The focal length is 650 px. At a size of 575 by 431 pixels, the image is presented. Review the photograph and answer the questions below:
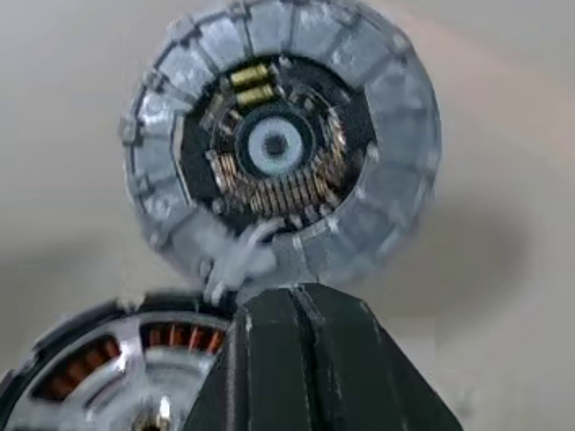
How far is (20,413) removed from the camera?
155 millimetres

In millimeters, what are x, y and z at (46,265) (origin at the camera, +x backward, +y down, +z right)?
(-244, 20, -95)

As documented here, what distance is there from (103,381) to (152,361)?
0.014 meters

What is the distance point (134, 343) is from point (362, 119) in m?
0.082

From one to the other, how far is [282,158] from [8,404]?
0.094 meters

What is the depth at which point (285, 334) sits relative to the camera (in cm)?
7.9

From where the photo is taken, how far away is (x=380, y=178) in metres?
0.156

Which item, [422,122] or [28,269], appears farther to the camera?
[28,269]

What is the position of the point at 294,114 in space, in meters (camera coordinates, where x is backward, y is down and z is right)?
(-0.163, -0.025, 0.001)

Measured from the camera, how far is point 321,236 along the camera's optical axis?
14.9 centimetres

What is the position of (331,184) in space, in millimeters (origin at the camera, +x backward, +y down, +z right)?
(-156, -7, 10)

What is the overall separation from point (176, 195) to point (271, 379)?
10.0 cm

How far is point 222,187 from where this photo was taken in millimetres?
163

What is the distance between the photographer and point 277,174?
15.9 cm

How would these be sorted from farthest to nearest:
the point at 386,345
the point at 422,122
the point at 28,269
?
1. the point at 28,269
2. the point at 422,122
3. the point at 386,345

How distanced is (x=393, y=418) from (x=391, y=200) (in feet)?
0.299

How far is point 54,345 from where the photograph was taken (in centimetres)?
16.3

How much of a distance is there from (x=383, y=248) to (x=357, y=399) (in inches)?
3.29

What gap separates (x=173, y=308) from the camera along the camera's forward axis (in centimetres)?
16.2

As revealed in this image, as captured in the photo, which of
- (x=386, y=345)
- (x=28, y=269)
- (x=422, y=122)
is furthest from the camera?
(x=28, y=269)

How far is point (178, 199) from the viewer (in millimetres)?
164

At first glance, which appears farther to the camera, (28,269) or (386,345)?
(28,269)
